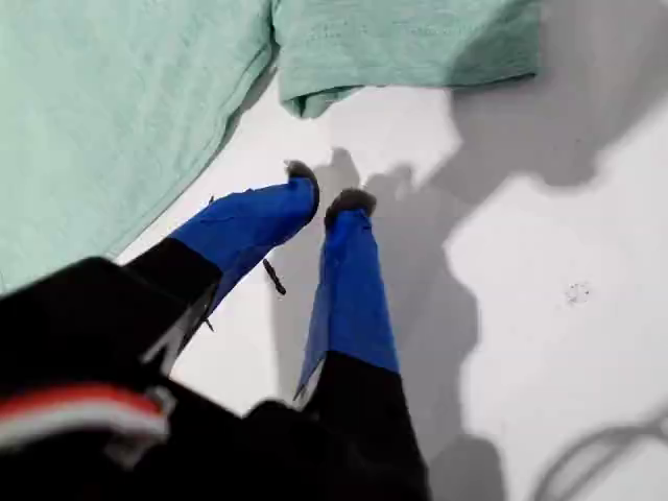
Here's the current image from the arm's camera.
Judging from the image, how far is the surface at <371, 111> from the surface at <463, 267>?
73 mm.

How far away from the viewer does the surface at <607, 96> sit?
175 mm.

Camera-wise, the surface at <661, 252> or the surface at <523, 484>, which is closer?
The surface at <661, 252>.

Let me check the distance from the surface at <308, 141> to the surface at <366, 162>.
28 mm.

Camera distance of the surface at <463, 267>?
203 mm.

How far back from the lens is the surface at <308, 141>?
218 mm.

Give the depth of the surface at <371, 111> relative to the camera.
205 mm.

